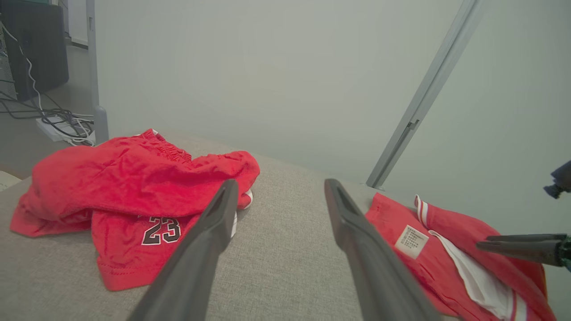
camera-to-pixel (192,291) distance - 60 millimeters
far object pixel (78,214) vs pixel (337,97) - Pixel (337,97)
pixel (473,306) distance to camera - 225 millimeters
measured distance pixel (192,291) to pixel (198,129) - 721 millimeters
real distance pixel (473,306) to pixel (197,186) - 327 millimeters
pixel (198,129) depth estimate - 723 millimeters
